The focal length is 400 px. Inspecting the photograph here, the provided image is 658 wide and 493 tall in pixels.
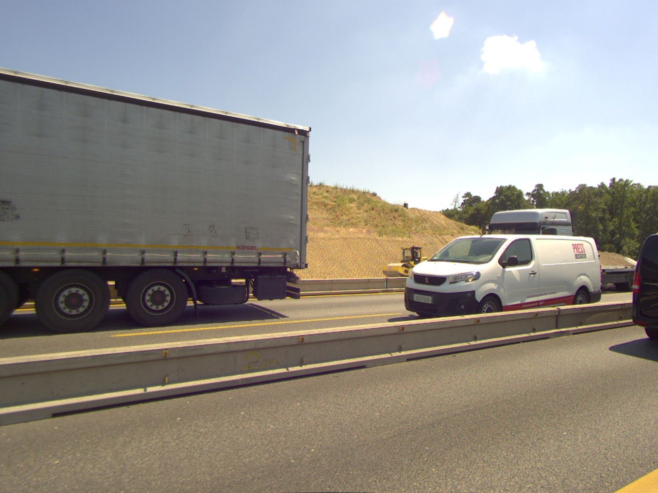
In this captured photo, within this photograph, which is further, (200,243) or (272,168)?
(272,168)

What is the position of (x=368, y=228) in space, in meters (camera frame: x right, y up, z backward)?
(4.82, 2.15, -49.78)

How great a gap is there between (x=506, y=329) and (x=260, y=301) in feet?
19.6

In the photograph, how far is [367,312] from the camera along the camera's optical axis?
921 centimetres

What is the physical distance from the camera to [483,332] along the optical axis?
6.41 meters

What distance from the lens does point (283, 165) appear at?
853 cm

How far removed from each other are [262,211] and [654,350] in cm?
705

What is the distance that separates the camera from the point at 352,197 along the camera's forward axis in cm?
6261

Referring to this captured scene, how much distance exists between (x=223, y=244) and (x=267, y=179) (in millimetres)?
1555

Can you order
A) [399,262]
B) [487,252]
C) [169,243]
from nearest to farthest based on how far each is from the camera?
[169,243]
[487,252]
[399,262]

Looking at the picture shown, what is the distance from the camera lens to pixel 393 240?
4887 centimetres

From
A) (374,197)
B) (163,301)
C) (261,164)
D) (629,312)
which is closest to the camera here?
(629,312)

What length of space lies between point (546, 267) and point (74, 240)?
9.18 metres

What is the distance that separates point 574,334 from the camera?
7.26 meters

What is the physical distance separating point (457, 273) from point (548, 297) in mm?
2336

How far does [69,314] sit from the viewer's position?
804 centimetres

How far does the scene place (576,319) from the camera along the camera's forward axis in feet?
25.4

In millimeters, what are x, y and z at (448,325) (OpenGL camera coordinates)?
(1776, -1138, -6023)

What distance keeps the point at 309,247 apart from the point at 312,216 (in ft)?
2.18

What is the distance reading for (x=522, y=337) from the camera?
6784mm

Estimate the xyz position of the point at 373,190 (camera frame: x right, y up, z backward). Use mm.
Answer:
(7325, 9026, -67371)

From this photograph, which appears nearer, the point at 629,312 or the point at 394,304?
the point at 629,312

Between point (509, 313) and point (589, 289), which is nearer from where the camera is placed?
point (509, 313)
